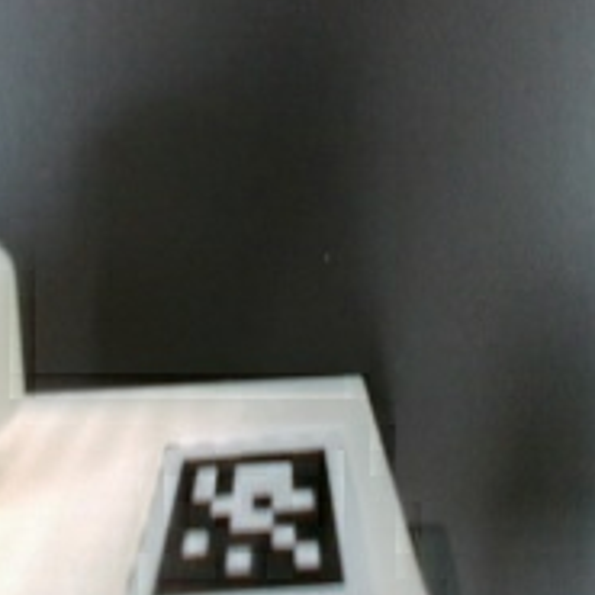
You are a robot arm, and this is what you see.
Can you tell how far point (538, 40) is from the camera? -> around 83 millimeters
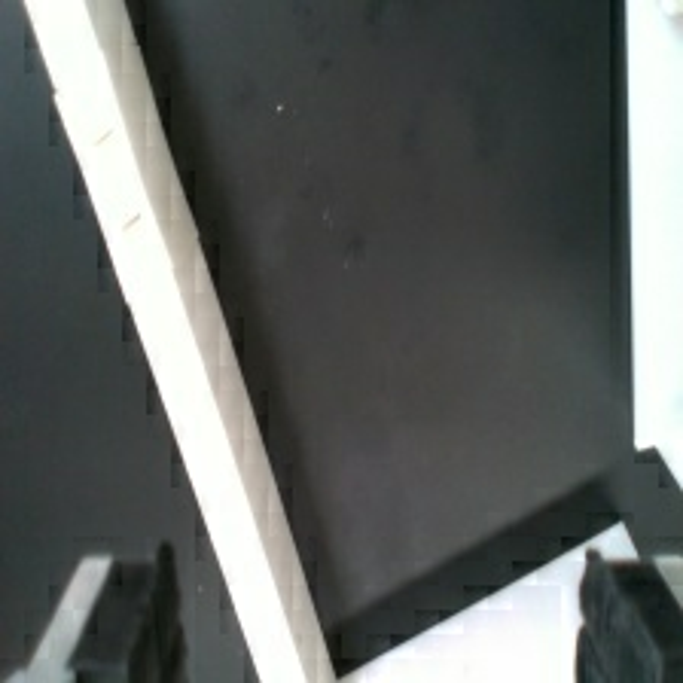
Can you tell how far the shell at (184, 336) is from the camera? -> around 195 millimeters
